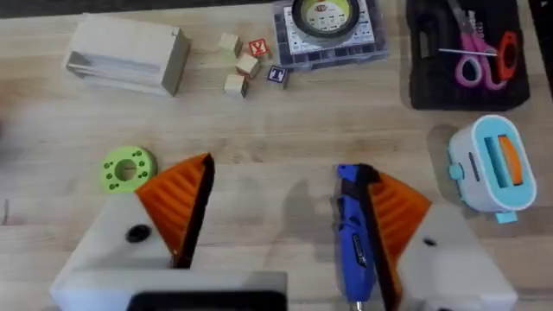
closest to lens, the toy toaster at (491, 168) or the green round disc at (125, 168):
the toy toaster
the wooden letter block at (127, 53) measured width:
4.7 in
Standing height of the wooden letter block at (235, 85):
1.3 in
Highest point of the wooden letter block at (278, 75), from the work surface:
1.2 in
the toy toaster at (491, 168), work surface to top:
3.7 in
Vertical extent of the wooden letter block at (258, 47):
1.2 in
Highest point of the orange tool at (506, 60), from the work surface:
3.3 in
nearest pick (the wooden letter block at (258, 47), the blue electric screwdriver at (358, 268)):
the blue electric screwdriver
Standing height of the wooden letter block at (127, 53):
2.1 in
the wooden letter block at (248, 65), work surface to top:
1.2 in
